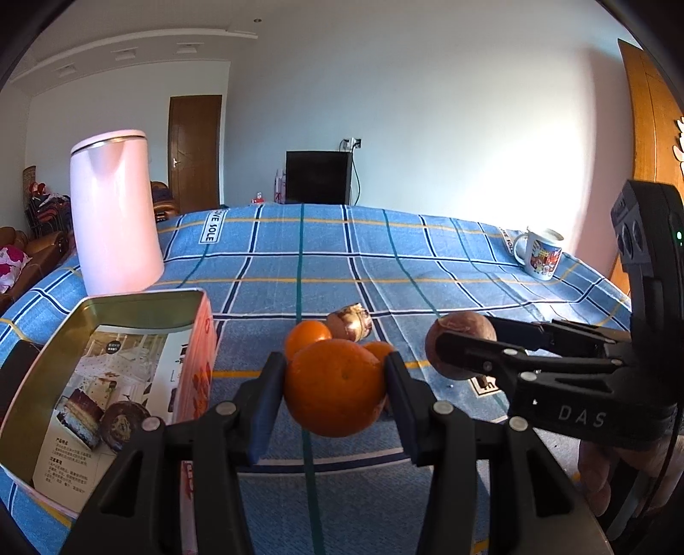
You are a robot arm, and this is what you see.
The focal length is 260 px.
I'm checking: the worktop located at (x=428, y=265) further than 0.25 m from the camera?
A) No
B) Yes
B) Yes
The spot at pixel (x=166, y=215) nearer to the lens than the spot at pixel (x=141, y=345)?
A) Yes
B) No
B) No
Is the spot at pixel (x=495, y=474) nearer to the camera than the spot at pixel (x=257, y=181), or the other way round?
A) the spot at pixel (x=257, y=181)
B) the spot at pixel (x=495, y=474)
B) the spot at pixel (x=495, y=474)
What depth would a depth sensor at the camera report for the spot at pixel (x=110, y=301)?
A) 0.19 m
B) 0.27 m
A) 0.19 m
